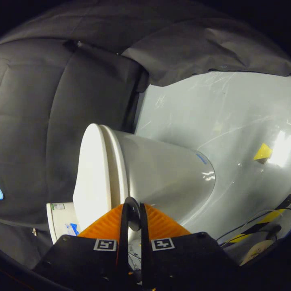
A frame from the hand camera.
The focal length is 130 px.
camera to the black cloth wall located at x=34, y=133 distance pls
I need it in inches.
20.2

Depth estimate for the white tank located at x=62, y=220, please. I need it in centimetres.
36.2

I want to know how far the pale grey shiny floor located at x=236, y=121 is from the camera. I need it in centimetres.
36.1

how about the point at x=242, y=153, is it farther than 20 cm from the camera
yes

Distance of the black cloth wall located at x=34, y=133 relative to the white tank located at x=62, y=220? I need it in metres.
0.513

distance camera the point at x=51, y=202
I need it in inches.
30.5

